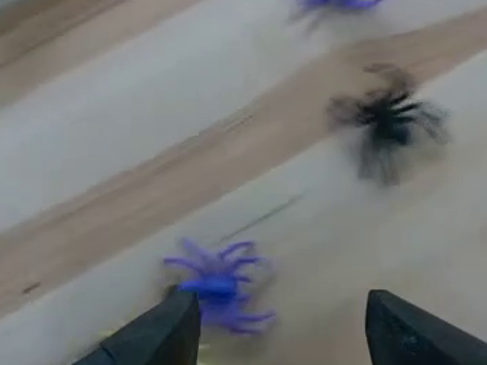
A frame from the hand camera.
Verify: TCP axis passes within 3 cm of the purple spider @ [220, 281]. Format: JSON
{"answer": true}
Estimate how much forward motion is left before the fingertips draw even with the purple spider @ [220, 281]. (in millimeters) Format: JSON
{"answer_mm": 16}
